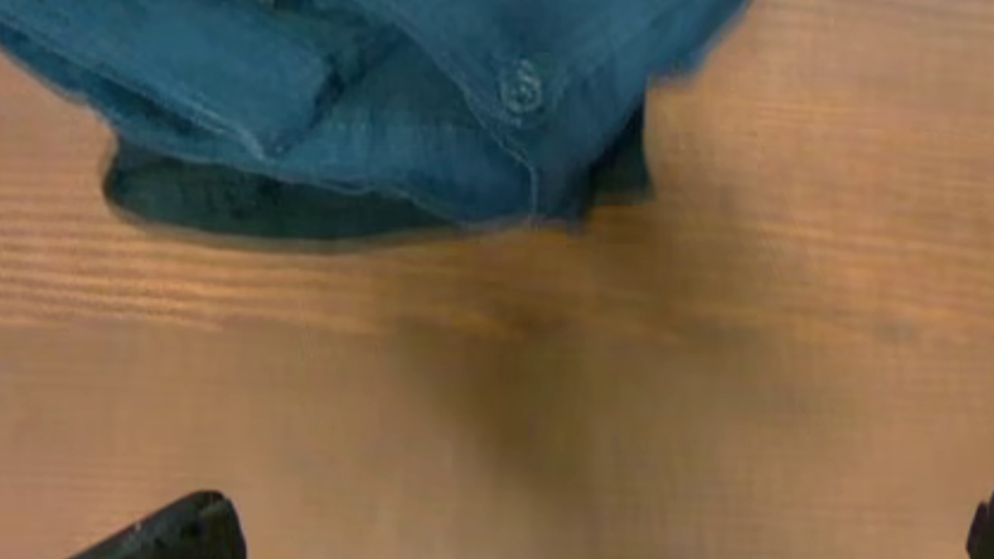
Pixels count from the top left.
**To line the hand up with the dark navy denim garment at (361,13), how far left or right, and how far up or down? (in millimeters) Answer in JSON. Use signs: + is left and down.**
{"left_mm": 92, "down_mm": -26}

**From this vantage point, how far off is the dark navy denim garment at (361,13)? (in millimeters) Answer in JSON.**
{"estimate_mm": 287}

